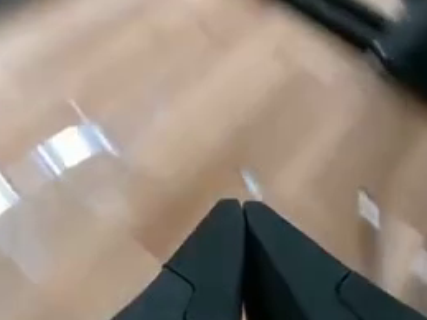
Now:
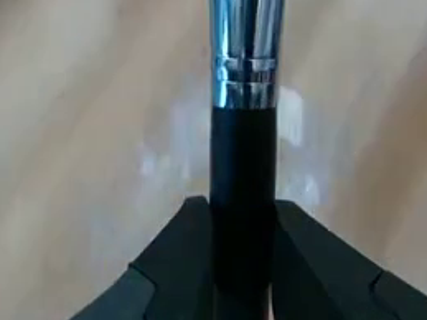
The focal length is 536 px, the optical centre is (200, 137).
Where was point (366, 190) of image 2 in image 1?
[166, 213]
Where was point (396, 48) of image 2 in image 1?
[208, 134]
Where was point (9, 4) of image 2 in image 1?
out of view
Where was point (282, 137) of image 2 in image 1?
[113, 170]
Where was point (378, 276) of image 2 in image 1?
on the gripper
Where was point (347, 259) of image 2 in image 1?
on the gripper
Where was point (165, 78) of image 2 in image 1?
[38, 120]
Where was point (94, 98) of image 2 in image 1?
out of view
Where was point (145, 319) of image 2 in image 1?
on the gripper
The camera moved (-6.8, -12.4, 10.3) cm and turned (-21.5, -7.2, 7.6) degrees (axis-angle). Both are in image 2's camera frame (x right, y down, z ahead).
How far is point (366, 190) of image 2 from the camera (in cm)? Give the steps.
Match in image 1: (166, 213)
Lens distortion: small
Without the rotation = (166, 213) rotated by (21.5, 7.2, -7.6) degrees = (231, 9)
Shift in y = 9 - 190 = -181 px
Pixels from centre = 9 - 137 = -128 px
Depth = (focal length · move down - pixels from centre · move ahead) / shift = (536 · (-12.4) - (-128) · 10.3) / (-181) = (-6646.4 - (-1318.4)) / (-181) = -5328 / (-181) = 29.4 cm
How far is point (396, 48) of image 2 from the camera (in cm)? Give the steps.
Match in image 1: (208, 134)
Lens distortion: small
Without the rotation = (208, 134) rotated by (21.5, 7.2, -7.6) degrees = (265, -84)
Shift in y = -84 - 48 = -132 px
Pixels from centre = -84 - 137 = -221 px
Depth = (focal length · move down - pixels from centre · move ahead) / shift = (536 · (-12.4) - (-221) · 10.3) / (-132) = (-6646.4 - (-2276.3)) / (-132) = -4370.1 / (-132) = 33.1 cm
